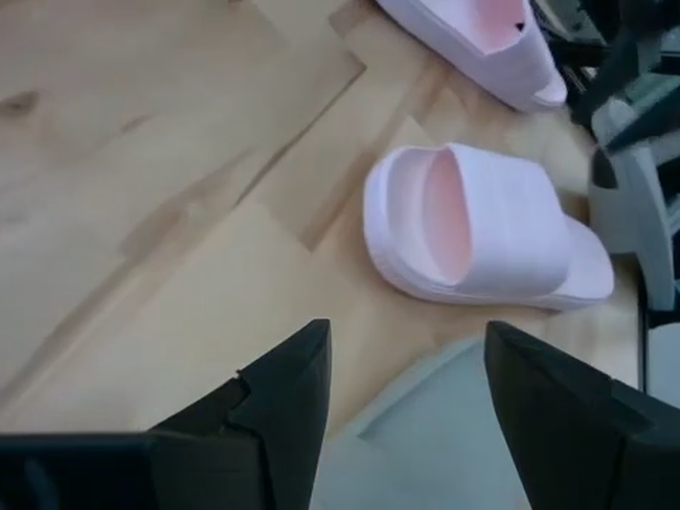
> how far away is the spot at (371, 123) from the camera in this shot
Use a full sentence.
Relative to the camera, the spot at (371, 123) sits at a depth of 12.1 inches.
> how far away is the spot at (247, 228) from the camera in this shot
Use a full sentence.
Relative to the camera, the spot at (247, 228) sits at a depth of 8.8 inches.
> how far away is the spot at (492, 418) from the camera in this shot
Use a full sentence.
Relative to the camera, the spot at (492, 418) sits at a depth of 9.2 inches.
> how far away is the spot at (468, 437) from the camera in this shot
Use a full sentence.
Relative to the camera, the spot at (468, 437) sits at a depth of 8.7 inches.
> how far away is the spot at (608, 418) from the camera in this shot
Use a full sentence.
Relative to the camera, the spot at (608, 418) sits at a depth of 2.3 inches.
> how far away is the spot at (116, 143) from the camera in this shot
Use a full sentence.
Relative to the camera, the spot at (116, 143) sits at a depth of 7.9 inches.
